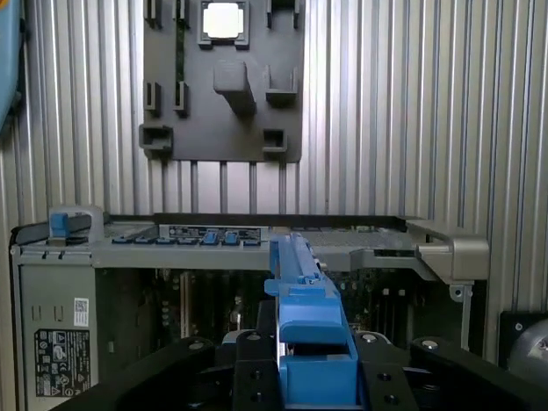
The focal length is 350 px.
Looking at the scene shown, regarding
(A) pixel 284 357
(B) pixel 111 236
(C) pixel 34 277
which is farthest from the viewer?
(B) pixel 111 236

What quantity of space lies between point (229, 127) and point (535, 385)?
16.42 inches

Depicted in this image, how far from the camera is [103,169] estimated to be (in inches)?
18.30

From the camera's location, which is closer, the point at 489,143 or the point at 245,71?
the point at 245,71

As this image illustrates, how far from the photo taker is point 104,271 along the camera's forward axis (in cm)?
31.9

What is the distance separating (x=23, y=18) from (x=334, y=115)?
42.1cm

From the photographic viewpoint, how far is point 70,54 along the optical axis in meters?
0.46

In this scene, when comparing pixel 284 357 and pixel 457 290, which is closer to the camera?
pixel 284 357

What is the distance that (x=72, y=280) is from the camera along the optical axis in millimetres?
299

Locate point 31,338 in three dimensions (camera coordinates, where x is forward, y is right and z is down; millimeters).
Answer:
(302, -215, 118)

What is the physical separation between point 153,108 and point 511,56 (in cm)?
47.4

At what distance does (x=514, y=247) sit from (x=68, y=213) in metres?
0.54

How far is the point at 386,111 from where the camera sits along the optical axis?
0.47 meters

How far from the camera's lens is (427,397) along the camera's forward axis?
106 millimetres

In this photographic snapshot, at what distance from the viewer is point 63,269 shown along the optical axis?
0.977ft

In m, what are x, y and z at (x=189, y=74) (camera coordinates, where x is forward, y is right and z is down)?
(0.455, -0.111, -0.172)

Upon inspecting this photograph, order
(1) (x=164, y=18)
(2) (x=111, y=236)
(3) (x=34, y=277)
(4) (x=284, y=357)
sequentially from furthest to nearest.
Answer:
1. (1) (x=164, y=18)
2. (2) (x=111, y=236)
3. (3) (x=34, y=277)
4. (4) (x=284, y=357)

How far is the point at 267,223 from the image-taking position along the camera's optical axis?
1.500 feet

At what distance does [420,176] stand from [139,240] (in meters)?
0.36

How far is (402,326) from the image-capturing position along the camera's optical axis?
0.45m

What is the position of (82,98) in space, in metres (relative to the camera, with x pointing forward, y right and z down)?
(0.463, -0.256, -0.143)

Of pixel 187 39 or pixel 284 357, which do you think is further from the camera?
pixel 187 39

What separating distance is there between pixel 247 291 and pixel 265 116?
0.749 ft
